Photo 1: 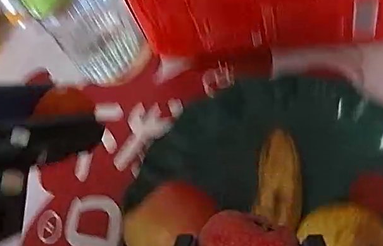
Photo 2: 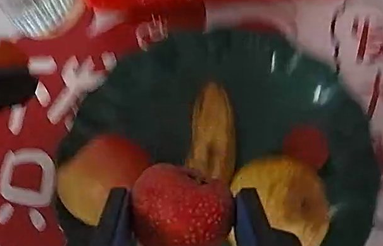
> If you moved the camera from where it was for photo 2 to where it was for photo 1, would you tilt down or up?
up
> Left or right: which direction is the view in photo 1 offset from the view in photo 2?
left
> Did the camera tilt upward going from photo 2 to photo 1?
yes
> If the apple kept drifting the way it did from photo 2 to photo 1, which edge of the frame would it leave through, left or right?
right
